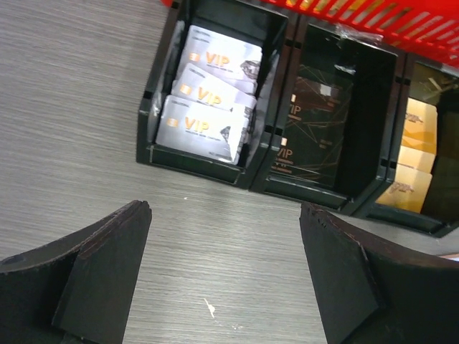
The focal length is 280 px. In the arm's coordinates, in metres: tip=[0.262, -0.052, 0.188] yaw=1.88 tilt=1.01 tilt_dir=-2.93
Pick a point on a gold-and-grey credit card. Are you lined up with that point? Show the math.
Gold-and-grey credit card: pixel (228, 57)
Spot straight below the gripper: (201, 208)
Gap right in the picture: about 0.026 m
Gap up in the picture: about 0.169 m
Picture right, in the arm's axes = (cos(yaw), sin(yaw)) = (cos(1.88), sin(1.88)) = (-0.304, 0.953)
Picture up, in the arm's axes = (-sin(yaw), cos(yaw)) = (-0.953, -0.304)
Move = gap right * picture right + gap up * picture up = 0.026 * (-0.304, 0.953) + 0.169 * (-0.953, -0.304) = (-0.169, -0.027) m
New position = tip + move = (0.262, -0.052) + (-0.169, -0.027) = (0.093, -0.079) m
Length of the move = sqrt((-0.169)^2 + (-0.027)^2) = 0.171 m
Lined up (within 0.02 m)? 0.171 >= 0.02, so no
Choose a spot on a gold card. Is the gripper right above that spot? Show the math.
Gold card: pixel (407, 193)
Spot straight below the gripper: (201, 208)
Gap right in the picture: about 0.253 m
Gap up in the picture: about 0.018 m
Picture right, in the arm's axes = (cos(yaw), sin(yaw)) = (cos(1.88), sin(1.88)) = (-0.304, 0.953)
Picture up, in the arm's axes = (-sin(yaw), cos(yaw)) = (-0.953, -0.304)
Move = gap right * picture right + gap up * picture up = 0.253 * (-0.304, 0.953) + 0.018 * (-0.953, -0.304) = (-0.094, 0.236) m
New position = tip + move = (0.262, -0.052) + (-0.094, 0.236) = (0.168, 0.184) m
Length of the move = sqrt((-0.094)^2 + 0.236^2) = 0.254 m
Lined up (within 0.02 m)? 0.254 >= 0.02, so no
